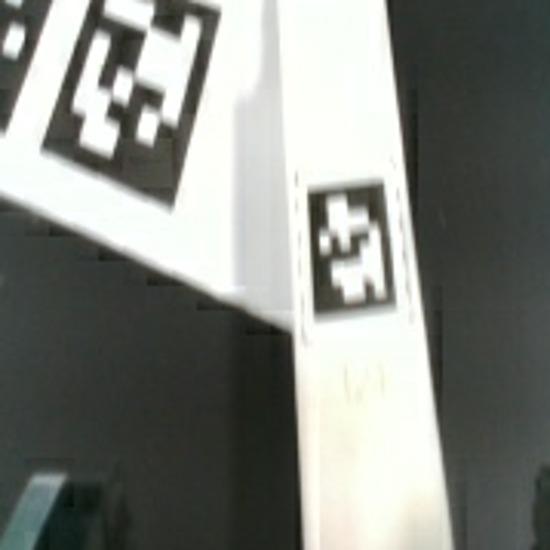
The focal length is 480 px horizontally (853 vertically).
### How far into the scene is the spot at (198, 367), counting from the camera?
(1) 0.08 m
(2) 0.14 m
2

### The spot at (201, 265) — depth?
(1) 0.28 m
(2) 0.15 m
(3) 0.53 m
2

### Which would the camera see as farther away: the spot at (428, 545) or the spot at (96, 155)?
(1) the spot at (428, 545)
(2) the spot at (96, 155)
2

